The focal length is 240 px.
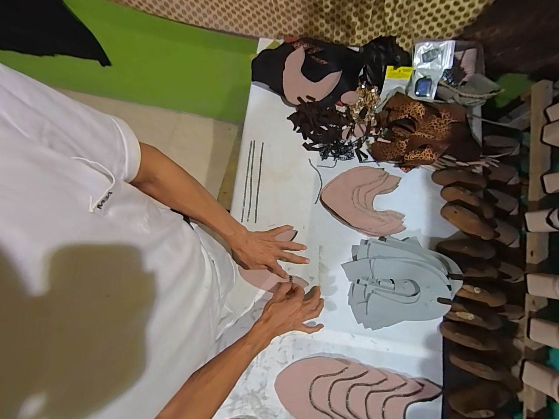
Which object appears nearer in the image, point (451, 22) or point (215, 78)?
point (451, 22)

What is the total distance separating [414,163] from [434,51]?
32.4cm

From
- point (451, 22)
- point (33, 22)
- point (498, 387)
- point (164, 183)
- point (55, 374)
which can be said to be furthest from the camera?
point (33, 22)

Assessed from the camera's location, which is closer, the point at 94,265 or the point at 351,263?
the point at 94,265

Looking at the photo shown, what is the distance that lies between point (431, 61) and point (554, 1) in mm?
287

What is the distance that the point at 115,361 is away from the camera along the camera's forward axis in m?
0.201

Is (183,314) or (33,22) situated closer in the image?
(183,314)

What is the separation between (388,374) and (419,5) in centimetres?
99.3

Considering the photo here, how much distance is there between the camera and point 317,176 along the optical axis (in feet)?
2.216

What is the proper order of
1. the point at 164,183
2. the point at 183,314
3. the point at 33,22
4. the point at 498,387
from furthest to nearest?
1. the point at 33,22
2. the point at 498,387
3. the point at 164,183
4. the point at 183,314

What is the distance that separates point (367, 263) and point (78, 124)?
1.970ft

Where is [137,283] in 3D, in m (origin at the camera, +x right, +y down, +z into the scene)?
(-0.141, 0.073, 0.237)

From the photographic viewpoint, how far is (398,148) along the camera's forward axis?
0.635 m

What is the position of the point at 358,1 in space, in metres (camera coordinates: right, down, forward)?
(0.230, -0.612, 0.702)

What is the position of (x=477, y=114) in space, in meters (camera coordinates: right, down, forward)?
(0.576, -0.276, 0.696)

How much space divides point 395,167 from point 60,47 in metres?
1.689

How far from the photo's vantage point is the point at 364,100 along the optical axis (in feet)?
2.266

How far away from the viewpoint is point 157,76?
127.1cm

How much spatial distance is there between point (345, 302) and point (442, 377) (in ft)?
0.912

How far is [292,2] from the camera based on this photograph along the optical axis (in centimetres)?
74.6

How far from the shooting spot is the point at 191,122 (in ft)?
5.155

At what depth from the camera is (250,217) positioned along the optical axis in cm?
65.8

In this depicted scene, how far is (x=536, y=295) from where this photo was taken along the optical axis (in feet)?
1.634
